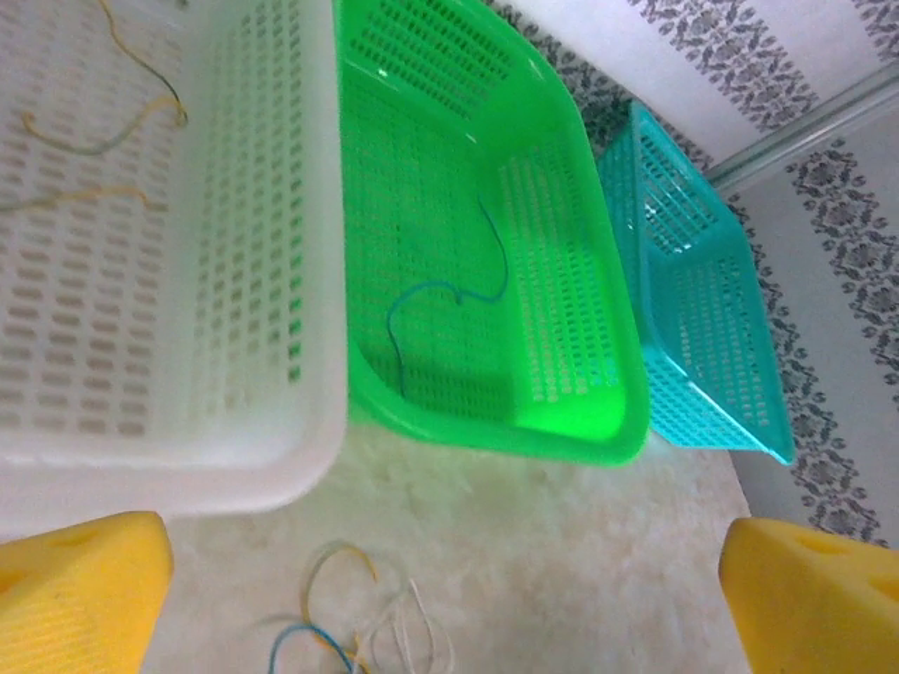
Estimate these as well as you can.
distance from fingertips to the green basket at pixel (495, 340)? [cm] Roughly is fine. Digits only. 36
What is the lateral distance, with direction, from the gripper tips to the white basket at pixel (173, 340)? [cm] Roughly is fine. Digits only. Count right as positive. -13
How far must the jaws travel forward to reach the level of the white basket at pixel (173, 340)? [cm] Roughly is fine. Digits only. 18
